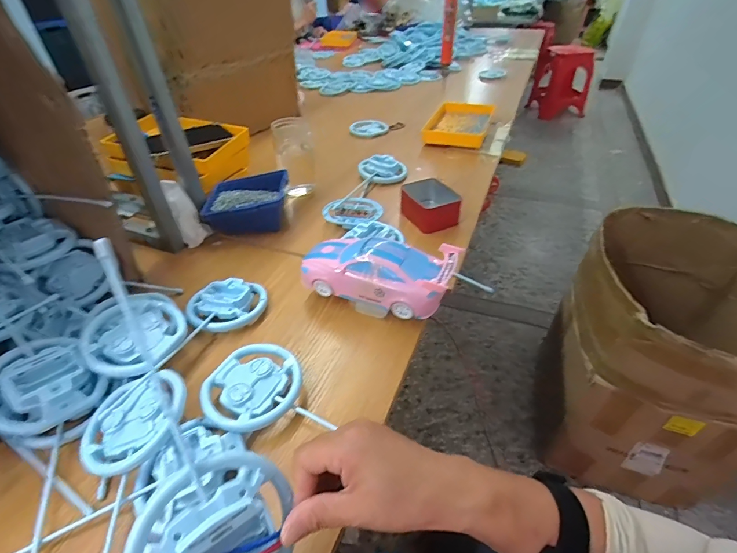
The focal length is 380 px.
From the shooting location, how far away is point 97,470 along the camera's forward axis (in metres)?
0.35

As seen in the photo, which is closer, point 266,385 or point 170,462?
point 170,462

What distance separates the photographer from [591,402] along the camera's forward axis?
868 mm

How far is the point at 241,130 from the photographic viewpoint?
76.0cm

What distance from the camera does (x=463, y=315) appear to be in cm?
145.5

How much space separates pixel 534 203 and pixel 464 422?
3.682 feet

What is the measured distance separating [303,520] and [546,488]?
0.17m

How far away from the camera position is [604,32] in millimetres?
2061

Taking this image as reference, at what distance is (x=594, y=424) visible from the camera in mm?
894

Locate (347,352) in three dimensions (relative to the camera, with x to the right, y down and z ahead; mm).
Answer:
(-26, 94, 475)

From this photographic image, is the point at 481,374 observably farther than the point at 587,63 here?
No

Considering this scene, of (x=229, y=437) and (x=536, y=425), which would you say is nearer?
(x=229, y=437)

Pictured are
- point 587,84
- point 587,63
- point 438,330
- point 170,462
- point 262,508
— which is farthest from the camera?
point 587,84

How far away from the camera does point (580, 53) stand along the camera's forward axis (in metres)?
1.69

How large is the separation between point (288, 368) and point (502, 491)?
0.823 feet

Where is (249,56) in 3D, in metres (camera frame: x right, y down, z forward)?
(-0.294, -0.542, 0.946)

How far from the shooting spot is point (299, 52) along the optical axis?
1.58m

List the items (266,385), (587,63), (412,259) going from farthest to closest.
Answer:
(587,63) > (412,259) > (266,385)

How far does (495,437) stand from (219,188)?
101.1 cm

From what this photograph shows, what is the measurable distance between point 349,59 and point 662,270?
4.279ft

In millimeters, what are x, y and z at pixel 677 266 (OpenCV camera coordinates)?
(796, -25, 988)

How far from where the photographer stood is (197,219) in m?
0.64

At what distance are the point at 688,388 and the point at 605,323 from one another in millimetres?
178
